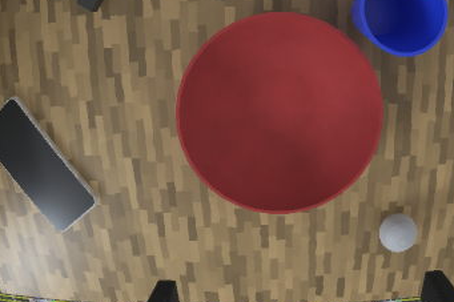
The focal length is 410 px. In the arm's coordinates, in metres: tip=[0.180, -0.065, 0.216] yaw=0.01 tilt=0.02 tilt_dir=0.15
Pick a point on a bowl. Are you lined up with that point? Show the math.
Bowl: pixel (278, 112)
Spot straight below the gripper: (277, 112)
Error right in the image ≈ 0.001 m
Error up in the image ≈ 0.000 m
Image right, in the arm's axes = (cos(yaw), sin(yaw)) = (cos(0.01), sin(0.01)) = (1.000, 0.010)
Image up, in the arm's axes = (-sin(yaw), cos(yaw)) = (-0.010, 1.000)
Move = error right × image right + error up × image up = 0.001 × (1.000, 0.010) + 0.000 × (-0.010, 1.000) = (0.001, 0.000) m
New position = tip + move = (0.180, -0.065) + (0.001, 0.000) = (0.181, -0.065) m
Distance to move = √(0.001² + 0.000²) = 0.001 m
Lined up (within 0.02 m)? 0.001 < 0.02, so yes
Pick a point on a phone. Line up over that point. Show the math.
Phone: pixel (37, 165)
Spot straight below the gripper: (277, 112)
Error right in the image ≈ -0.254 m
Error up in the image ≈ -0.042 m
Image right, in the arm's axes = (cos(yaw), sin(yaw)) = (cos(0.01), sin(0.01)) = (1.000, 0.010)
Image up, in the arm's axes = (-sin(yaw), cos(yaw)) = (-0.010, 1.000)
Move = error right × image right + error up × image up = -0.254 × (1.000, 0.010) + (-0.042) × (-0.010, 1.000) = (-0.254, -0.045) m
New position = tip + move = (0.180, -0.065) + (-0.254, -0.045) = (-0.074, -0.110) m
Distance to move = √((-0.254)² + (-0.045)²) = 0.258 m
Lined up to begin with (within 0.02 m)? 0.258 ≥ 0.02, so no
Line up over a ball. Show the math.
Ball: pixel (398, 232)
Spot straight below the gripper: (277, 112)
Error right in the image ≈ 0.116 m
Error up in the image ≈ -0.115 m
Image right, in the arm's axes = (cos(yaw), sin(yaw)) = (cos(0.01), sin(0.01)) = (1.000, 0.010)
Image up, in the arm's axes = (-sin(yaw), cos(yaw)) = (-0.010, 1.000)
Move = error right × image right + error up × image up = 0.116 × (1.000, 0.010) + (-0.115) × (-0.010, 1.000) = (0.117, -0.114) m
New position = tip + move = (0.180, -0.065) + (0.117, -0.114) = (0.297, -0.179) m
Distance to move = √(0.117² + (-0.114)²) = 0.163 m
Lined up to begin with (within 0.02 m)? 0.163 ≥ 0.02, so no
